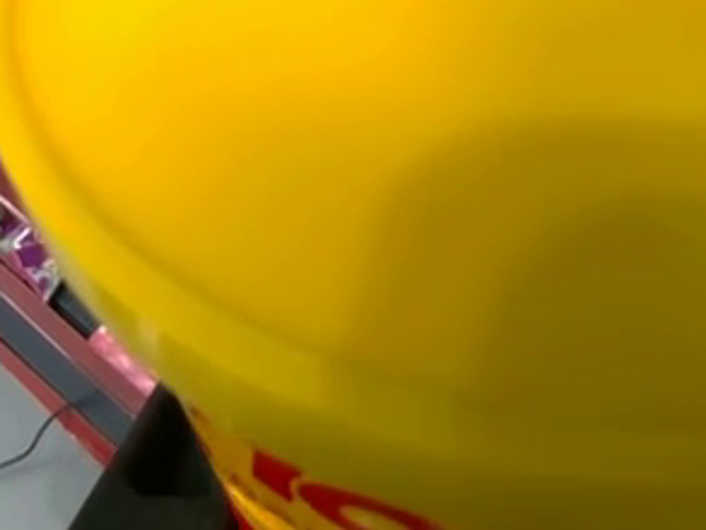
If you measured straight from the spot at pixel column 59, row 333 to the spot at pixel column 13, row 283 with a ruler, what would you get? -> 8.1 cm
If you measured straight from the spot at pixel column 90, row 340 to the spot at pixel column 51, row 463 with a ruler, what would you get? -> 51.8 cm
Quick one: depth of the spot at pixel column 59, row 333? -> 85.7 cm
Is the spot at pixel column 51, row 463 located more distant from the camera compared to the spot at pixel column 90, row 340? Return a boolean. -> True
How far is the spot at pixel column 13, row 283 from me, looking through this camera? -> 88.0 cm
